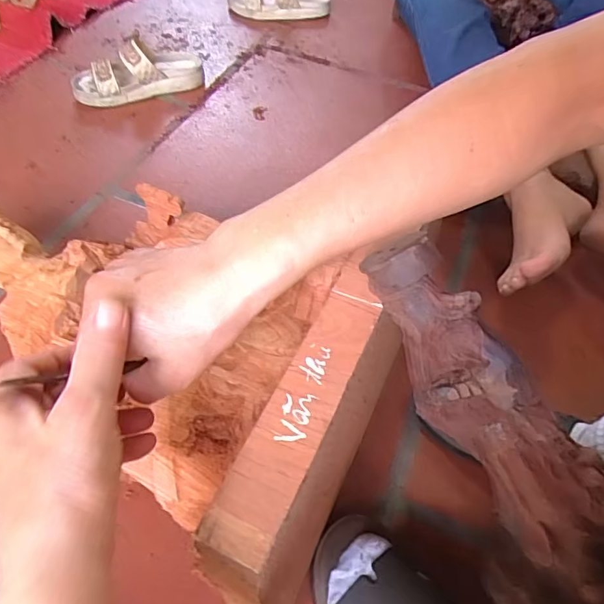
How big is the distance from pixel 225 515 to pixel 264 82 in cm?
85.5

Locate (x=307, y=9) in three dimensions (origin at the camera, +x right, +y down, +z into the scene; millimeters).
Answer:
(12, -651, 1078)

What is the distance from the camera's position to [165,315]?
0.244 m

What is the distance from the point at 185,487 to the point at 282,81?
0.795m

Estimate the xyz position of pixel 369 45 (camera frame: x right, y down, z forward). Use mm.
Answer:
(145, -546, 1032)

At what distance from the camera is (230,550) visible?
235 millimetres

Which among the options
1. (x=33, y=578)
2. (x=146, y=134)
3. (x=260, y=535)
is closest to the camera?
(x=33, y=578)

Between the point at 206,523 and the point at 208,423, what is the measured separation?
10.8 centimetres

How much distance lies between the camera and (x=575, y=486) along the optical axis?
309mm

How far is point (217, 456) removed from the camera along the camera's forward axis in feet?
1.138

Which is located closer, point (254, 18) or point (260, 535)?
point (260, 535)

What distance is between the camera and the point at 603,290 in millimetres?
660

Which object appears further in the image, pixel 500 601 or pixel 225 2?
pixel 225 2

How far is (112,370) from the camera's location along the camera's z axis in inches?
8.63

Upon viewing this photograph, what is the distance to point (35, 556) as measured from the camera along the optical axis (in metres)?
0.172

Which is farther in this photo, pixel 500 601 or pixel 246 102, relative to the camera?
pixel 246 102

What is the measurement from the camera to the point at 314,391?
291mm

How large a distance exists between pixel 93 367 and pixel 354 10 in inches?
46.85

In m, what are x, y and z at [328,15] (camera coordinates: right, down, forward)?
(0.060, -0.651, 1.100)

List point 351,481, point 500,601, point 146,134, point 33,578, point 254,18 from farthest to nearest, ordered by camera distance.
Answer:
1. point 254,18
2. point 146,134
3. point 351,481
4. point 500,601
5. point 33,578

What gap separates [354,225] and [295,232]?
3.1 cm

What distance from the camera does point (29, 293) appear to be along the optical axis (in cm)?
46.8

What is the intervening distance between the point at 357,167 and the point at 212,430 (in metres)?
0.208
